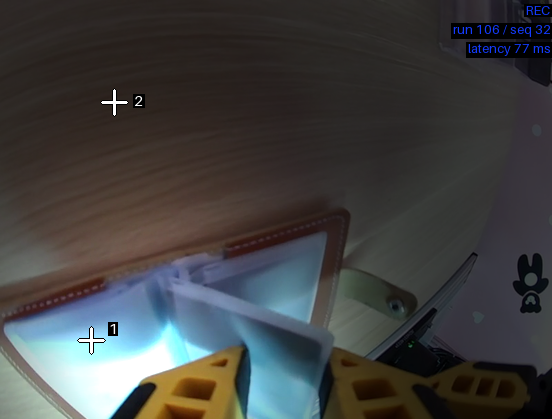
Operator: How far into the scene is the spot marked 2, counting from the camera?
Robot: 6.0 cm
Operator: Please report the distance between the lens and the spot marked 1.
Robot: 7.8 cm
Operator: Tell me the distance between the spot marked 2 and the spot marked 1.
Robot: 7.8 cm
